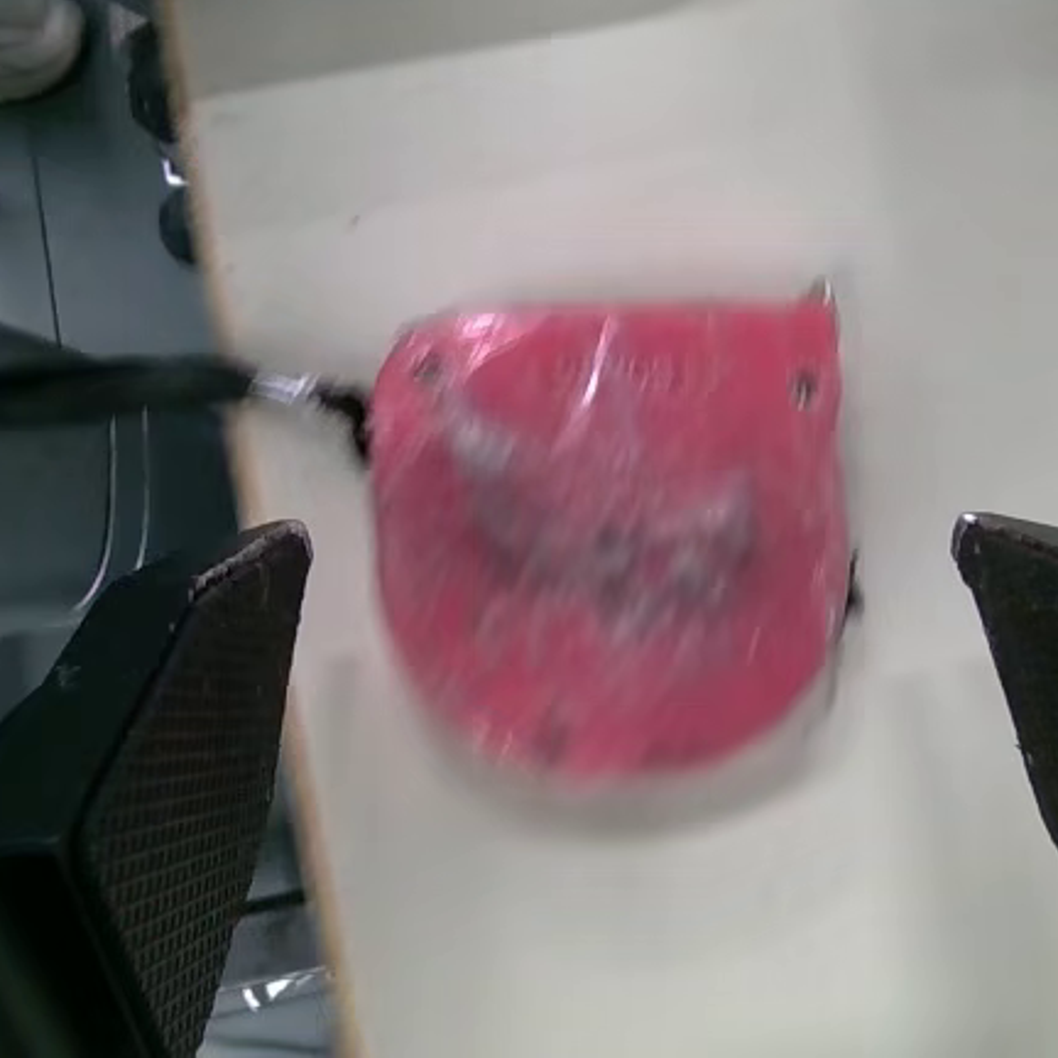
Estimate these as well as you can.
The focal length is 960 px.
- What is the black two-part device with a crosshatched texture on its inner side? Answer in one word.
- Gripper
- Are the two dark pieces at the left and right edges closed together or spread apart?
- They are spread apart.
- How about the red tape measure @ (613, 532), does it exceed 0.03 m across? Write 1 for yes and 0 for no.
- 1
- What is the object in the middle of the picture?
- It looks like a red tape measure.
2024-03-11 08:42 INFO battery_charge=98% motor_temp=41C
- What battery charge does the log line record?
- 98%
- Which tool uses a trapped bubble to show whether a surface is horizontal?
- A spirit level
